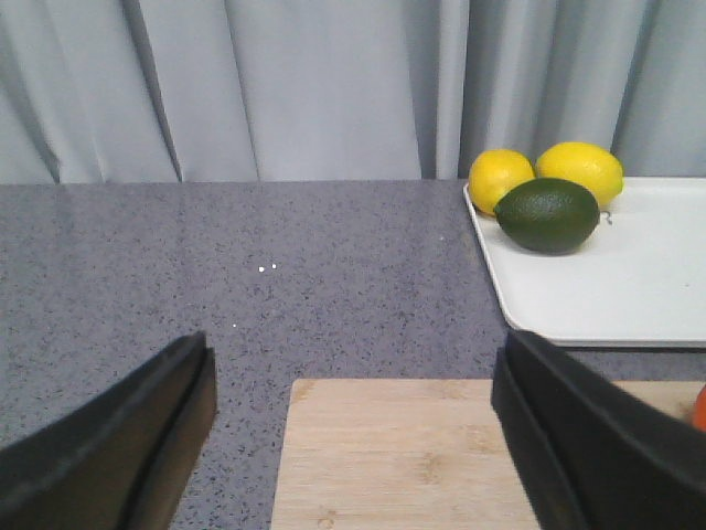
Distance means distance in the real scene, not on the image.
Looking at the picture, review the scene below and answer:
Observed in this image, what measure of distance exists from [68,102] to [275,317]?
34.5cm

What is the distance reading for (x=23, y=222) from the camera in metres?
0.55

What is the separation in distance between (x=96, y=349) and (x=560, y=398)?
0.38m

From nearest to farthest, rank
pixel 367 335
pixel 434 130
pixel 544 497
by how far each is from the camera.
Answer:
pixel 544 497 < pixel 367 335 < pixel 434 130

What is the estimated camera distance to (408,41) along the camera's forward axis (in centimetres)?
55.3

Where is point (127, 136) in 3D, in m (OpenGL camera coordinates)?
(-0.245, 0.112, -0.588)

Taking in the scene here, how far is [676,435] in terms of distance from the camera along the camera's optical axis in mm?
72

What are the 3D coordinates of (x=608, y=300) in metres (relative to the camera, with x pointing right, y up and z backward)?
(0.200, -0.047, -0.429)

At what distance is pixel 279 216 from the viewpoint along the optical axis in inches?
21.78

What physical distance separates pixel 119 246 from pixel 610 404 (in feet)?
1.63

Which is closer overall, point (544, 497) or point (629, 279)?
point (544, 497)

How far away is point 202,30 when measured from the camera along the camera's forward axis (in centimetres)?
52.7

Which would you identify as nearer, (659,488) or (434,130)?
(659,488)

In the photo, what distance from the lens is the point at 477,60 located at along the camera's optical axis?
1.932ft

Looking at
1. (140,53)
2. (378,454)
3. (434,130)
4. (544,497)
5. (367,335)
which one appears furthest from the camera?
(434,130)

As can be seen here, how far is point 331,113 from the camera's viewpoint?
0.58 meters

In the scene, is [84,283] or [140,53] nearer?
[84,283]

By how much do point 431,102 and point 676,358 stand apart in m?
0.35

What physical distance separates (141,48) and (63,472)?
559mm

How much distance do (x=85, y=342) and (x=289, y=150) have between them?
300 millimetres

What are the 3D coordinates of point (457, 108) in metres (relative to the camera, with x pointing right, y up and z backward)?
(0.113, 0.144, -0.593)

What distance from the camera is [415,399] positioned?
32.7 cm

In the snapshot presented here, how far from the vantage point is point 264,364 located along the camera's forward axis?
0.38 metres
